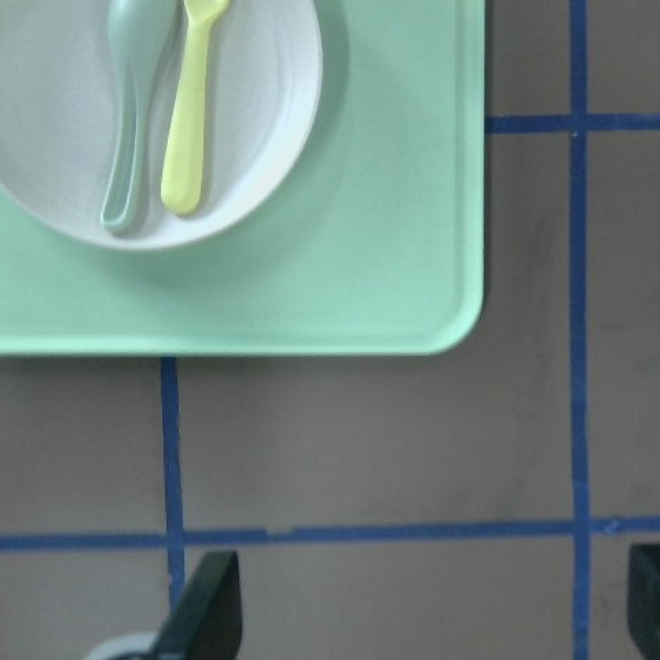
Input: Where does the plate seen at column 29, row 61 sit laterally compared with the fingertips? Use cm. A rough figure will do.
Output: 21 centimetres to the left
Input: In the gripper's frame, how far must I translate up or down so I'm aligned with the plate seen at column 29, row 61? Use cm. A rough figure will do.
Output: 19 centimetres up
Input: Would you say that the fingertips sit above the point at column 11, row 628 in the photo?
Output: Yes
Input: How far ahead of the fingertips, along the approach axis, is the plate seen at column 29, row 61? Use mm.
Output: Approximately 217 millimetres
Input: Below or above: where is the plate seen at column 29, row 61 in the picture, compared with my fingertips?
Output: Above
